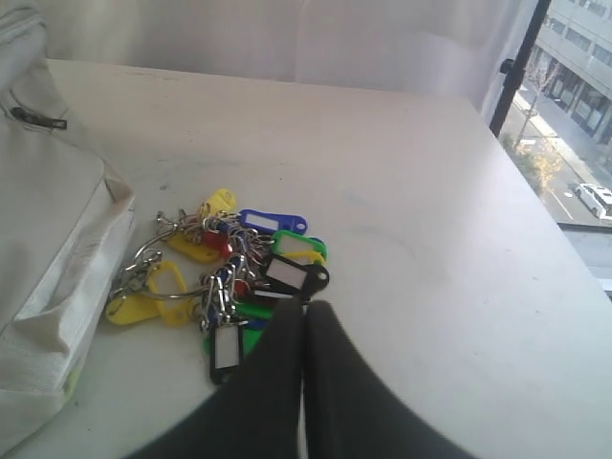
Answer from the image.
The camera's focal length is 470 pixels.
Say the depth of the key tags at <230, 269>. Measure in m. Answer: 0.332 meters
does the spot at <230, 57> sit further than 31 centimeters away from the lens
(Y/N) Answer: Y
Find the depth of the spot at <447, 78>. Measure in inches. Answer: 31.2 inches
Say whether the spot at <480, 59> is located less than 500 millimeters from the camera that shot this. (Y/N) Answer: N
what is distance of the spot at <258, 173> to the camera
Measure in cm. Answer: 48.9 centimeters
